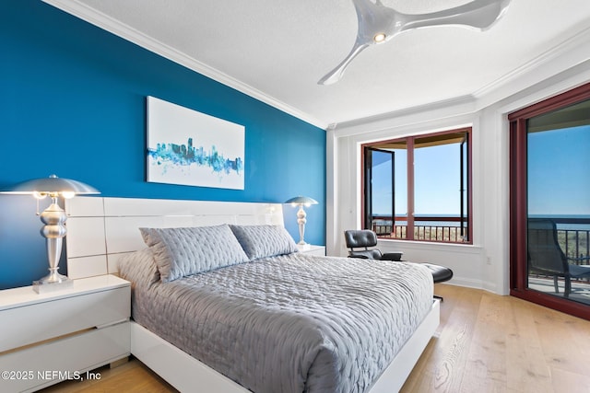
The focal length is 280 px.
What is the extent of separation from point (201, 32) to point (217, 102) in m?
0.85

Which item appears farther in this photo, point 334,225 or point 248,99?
point 334,225

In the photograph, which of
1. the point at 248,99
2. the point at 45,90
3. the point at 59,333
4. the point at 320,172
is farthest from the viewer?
the point at 320,172

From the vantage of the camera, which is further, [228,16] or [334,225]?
[334,225]

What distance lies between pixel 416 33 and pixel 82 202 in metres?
3.07

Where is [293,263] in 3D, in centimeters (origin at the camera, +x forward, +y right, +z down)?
(258, -1, 61)

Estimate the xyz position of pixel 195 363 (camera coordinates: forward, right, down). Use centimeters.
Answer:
(150, -52, 88)

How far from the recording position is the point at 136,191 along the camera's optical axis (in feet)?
8.33

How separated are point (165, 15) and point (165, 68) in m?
0.59

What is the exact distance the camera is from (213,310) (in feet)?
4.85

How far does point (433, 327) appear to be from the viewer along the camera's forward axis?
2330mm

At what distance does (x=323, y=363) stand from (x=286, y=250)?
80.2 inches

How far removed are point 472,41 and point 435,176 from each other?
240 centimetres

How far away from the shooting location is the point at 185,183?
113 inches

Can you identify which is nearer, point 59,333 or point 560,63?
point 59,333

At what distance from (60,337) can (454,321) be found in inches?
125

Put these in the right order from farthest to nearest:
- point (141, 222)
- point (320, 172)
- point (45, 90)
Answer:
point (320, 172) → point (141, 222) → point (45, 90)

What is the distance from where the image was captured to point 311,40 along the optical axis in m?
2.55

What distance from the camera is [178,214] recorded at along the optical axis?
9.12 ft

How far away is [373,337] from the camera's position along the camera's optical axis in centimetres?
131

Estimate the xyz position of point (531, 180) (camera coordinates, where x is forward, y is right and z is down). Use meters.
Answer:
(3.44, 2.85, -0.19)

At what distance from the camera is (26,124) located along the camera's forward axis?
1961mm

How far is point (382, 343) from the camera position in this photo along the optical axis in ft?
4.54
